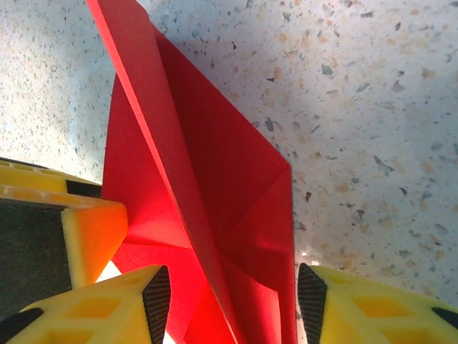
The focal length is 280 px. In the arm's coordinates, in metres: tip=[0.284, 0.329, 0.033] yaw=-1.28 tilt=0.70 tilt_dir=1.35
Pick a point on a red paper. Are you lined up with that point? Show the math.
Red paper: pixel (202, 185)
Going straight down, the gripper lands at: (265, 257)
Gap right in the picture ≈ -0.028 m
Gap up in the picture ≈ 0.026 m
Picture right, in the arm's axes = (cos(yaw), sin(yaw)) = (cos(-1.28), sin(-1.28)) = (0.287, -0.958)
Picture up, in the arm's axes = (-sin(yaw), cos(yaw)) = (0.958, 0.287)
Move = gap right × picture right + gap up × picture up = -0.028 × (0.287, -0.958) + 0.026 × (0.958, 0.287) = (0.017, 0.034) m
Goal = tip + move = (0.284, 0.329) + (0.017, 0.034) = (0.301, 0.363) m
Distance to move = √(0.017² + 0.034²) = 0.038 m
Lined up (within 0.02 m)? 0.038 ≥ 0.02, so no
